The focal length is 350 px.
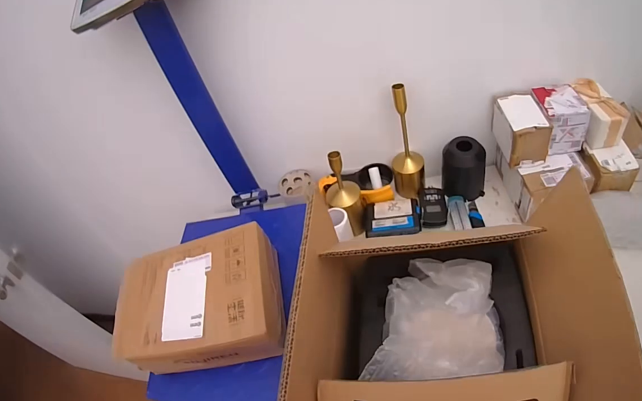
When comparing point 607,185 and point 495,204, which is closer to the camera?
point 607,185

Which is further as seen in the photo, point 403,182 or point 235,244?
point 403,182

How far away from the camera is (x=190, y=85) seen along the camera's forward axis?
55.4cm

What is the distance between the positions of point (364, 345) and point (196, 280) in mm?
272

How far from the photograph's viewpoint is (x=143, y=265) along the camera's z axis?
566mm

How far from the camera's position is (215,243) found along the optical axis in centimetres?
55.2

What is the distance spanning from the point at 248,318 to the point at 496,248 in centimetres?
34.9

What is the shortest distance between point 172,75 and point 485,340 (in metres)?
0.612

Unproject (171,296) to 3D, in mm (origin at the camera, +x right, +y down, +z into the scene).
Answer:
(-236, 154, 501)

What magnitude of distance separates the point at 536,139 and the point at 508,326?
14.15 inches

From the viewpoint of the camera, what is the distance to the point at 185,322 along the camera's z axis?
461 millimetres

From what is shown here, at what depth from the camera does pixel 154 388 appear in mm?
495

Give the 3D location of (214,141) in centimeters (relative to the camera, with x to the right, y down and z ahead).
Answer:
(-20.7, -11.3, 64.8)

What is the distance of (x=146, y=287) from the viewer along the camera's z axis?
52.6 cm

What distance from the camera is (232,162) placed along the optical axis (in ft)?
2.270

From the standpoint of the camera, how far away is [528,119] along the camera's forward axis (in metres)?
0.541

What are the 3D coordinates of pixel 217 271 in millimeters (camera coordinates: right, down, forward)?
(-160, 110, 512)

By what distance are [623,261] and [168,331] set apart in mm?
809

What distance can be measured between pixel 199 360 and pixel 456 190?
1.917ft

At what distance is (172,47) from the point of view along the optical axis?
0.496 meters
